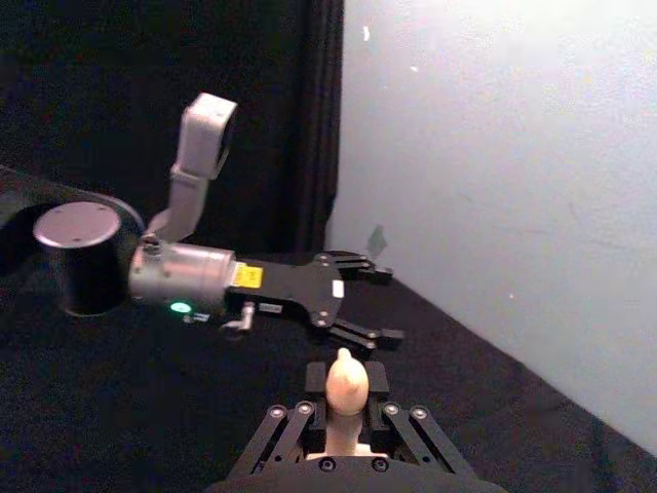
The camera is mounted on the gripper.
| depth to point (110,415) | 0.371 m |
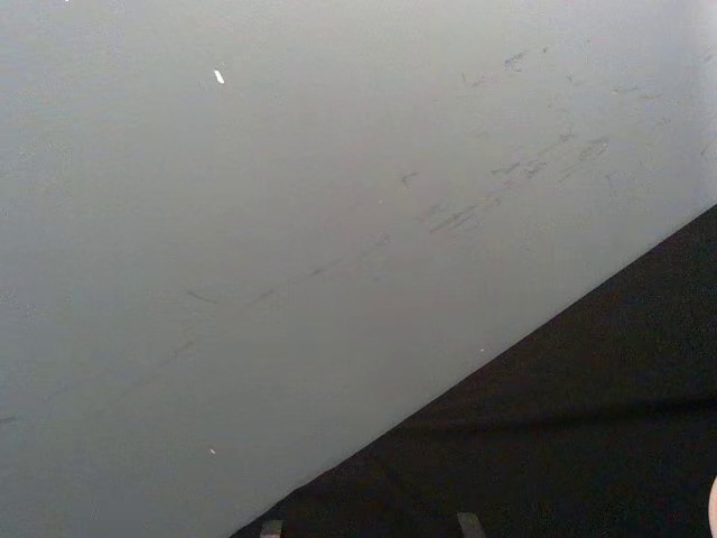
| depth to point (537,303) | 0.515 m |
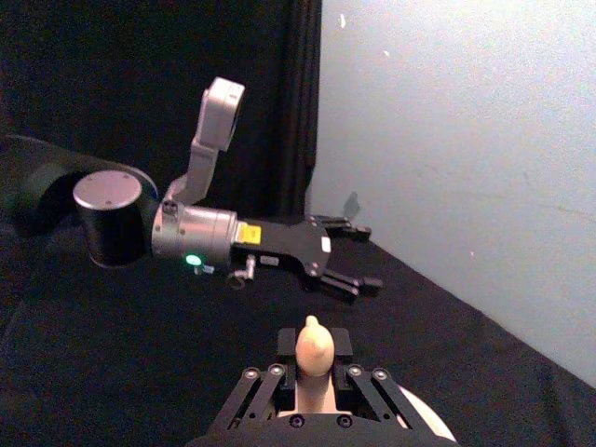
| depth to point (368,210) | 0.786 m |
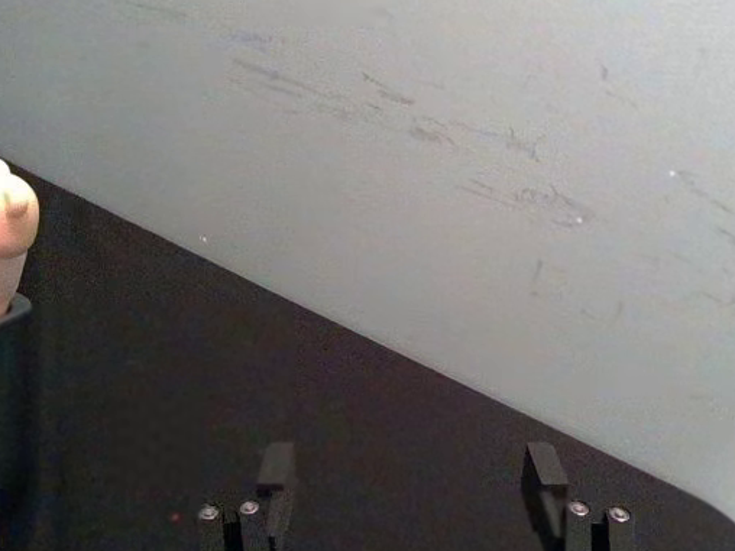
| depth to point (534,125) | 0.369 m |
